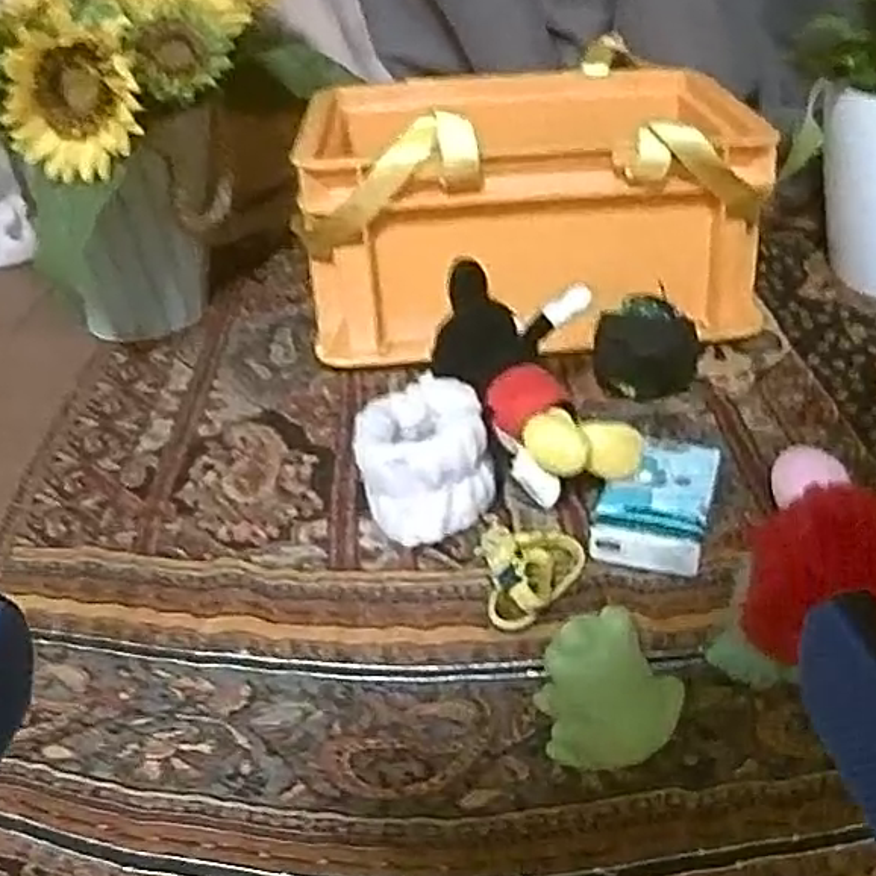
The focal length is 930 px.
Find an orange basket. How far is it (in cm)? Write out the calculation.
Pixel: (532, 209)
Edge pixels: (307, 230), (767, 196)
Span in the image = √((767 − 307)² + (230 − 196)²) = 461 px
Physical span ≈ 28.1 cm
Distance from the camera = focal length × physical span / span in the image = 930 × 28.1 / 461 = 56.7 cm
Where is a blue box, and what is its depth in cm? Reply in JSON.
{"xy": [660, 505], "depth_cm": 41.9}
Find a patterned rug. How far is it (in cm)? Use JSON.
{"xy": [273, 757], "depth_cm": 34.0}
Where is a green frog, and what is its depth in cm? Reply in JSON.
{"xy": [602, 690], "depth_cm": 32.5}
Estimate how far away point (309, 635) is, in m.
0.398
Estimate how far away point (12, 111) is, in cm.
50.3
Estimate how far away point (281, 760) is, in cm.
33.8
